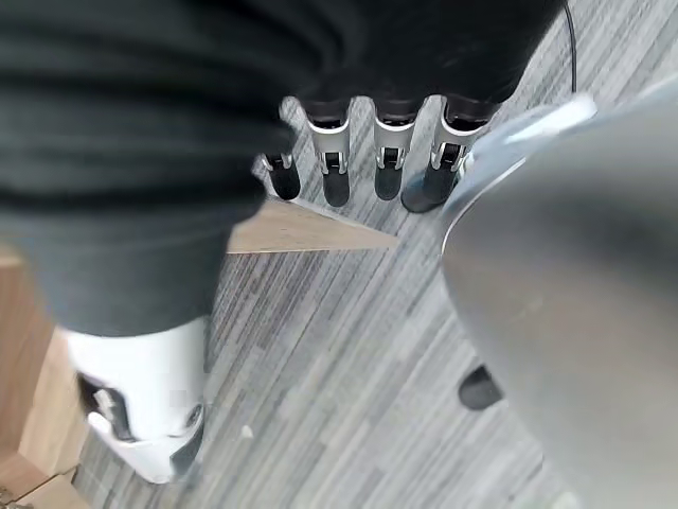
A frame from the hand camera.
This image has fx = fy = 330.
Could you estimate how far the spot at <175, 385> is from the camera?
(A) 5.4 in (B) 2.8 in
(B)
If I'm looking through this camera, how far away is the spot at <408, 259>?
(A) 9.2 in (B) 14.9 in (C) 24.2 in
(C)
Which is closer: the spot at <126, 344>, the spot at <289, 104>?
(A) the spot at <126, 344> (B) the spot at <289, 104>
(A)
